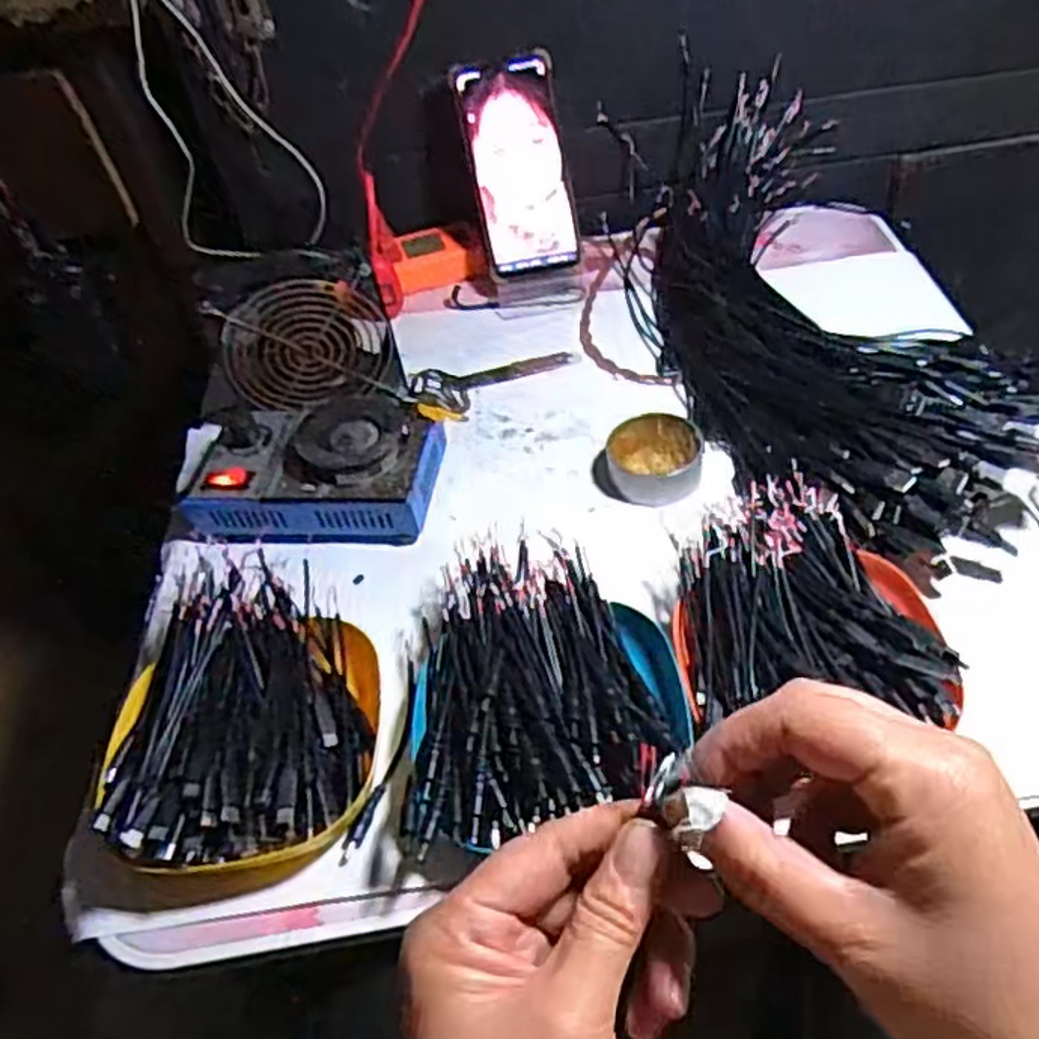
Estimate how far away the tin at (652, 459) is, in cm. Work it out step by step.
Edges: (604, 457), (702, 457)
Physical size ≈ 6.7 cm
Size in pixels = 702 - 604 = 98 px
Focal length ≈ 900 px
Depth = focal length * physical size / size in pixels = 900 * 6.7 / 98 = 61.5 cm
